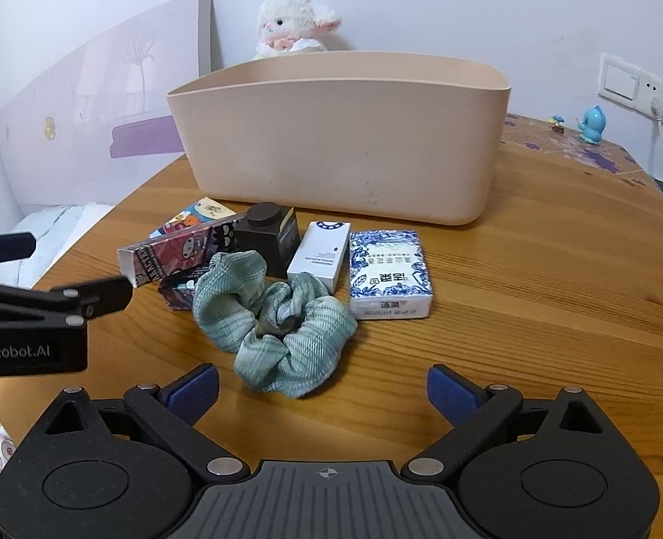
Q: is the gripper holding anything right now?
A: No, it's empty
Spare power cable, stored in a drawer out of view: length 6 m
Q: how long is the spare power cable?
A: The spare power cable is 6 m long.
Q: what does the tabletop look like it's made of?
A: Wood
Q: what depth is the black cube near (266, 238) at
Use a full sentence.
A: The distance from the camera to the black cube near (266, 238) is 21.8 centimetres.
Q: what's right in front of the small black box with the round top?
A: A green scrunchie
